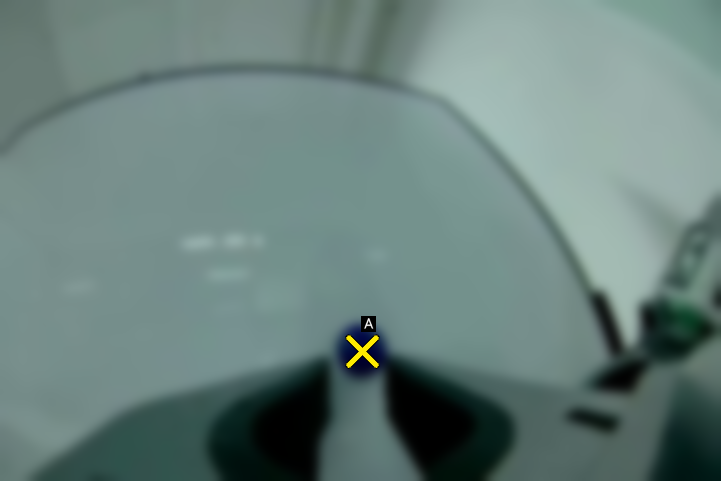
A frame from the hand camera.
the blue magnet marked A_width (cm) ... 2.8
